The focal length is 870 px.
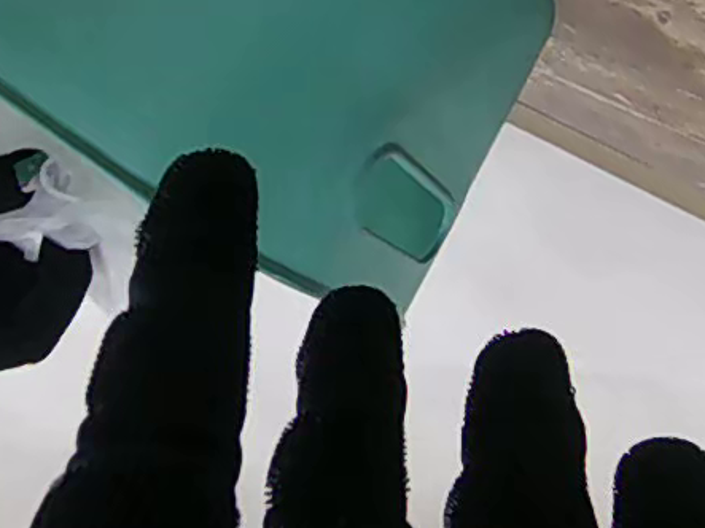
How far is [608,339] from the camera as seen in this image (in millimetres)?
606

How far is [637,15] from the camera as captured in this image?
0.34 m

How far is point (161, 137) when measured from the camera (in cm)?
24.2

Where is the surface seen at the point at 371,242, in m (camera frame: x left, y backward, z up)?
(-0.006, -0.290, 0.008)

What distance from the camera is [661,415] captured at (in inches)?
23.18

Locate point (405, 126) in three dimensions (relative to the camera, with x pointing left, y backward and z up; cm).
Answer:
(-1.6, -27.9, 4.4)

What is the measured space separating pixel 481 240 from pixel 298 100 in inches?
15.89

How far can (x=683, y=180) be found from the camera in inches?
20.32

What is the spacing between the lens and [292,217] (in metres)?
0.25

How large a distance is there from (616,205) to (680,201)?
50 mm

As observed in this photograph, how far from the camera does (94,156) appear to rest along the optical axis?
0.805ft

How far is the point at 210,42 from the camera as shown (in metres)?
0.25

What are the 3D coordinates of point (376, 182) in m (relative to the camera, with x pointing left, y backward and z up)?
(-0.007, -0.276, 0.026)

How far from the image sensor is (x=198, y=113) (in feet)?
0.80
